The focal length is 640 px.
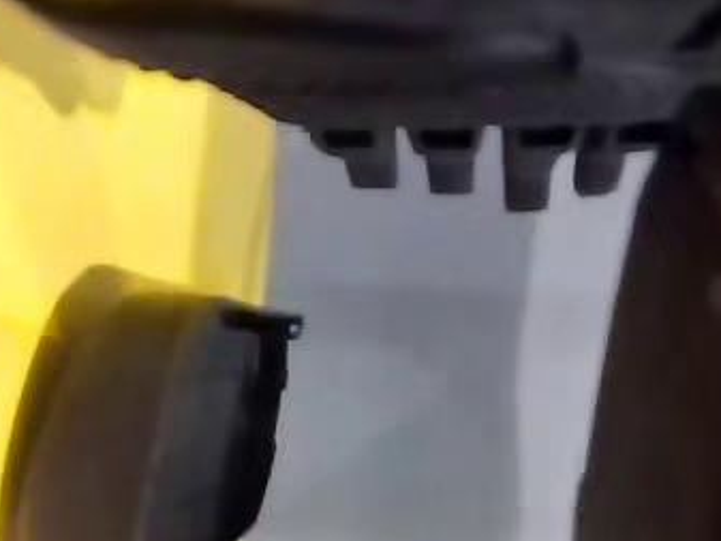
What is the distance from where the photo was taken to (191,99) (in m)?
0.391

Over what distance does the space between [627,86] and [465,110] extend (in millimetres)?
20

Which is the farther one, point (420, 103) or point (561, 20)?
point (420, 103)

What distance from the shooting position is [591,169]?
104 mm

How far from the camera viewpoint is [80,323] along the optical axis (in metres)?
0.276

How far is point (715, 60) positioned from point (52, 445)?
23.4cm

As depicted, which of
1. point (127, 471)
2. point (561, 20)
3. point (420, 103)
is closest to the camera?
point (561, 20)

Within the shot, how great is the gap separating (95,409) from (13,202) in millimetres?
72

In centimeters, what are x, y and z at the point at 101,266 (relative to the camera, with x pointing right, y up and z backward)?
(-10.6, 0.2, -29.2)

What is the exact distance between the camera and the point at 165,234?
36.2 centimetres

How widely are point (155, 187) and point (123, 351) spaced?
4.97 inches

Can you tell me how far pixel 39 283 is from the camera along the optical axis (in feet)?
0.809

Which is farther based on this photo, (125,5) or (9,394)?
(9,394)

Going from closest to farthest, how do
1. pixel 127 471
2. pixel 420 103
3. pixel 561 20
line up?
pixel 561 20 < pixel 420 103 < pixel 127 471

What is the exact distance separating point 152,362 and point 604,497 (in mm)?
198

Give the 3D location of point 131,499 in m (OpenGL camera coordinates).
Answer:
(-0.072, -0.073, -0.223)

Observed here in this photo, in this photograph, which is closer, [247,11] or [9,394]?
[247,11]

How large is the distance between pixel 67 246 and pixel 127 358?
0.178 feet

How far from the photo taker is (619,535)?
6.3 centimetres

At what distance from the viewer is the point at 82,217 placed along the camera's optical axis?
0.275 m

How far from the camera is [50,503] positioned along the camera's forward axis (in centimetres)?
22.8

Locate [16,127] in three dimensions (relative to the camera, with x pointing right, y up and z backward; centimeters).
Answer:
(-10.8, 4.6, -22.8)

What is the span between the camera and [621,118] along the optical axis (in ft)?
0.224
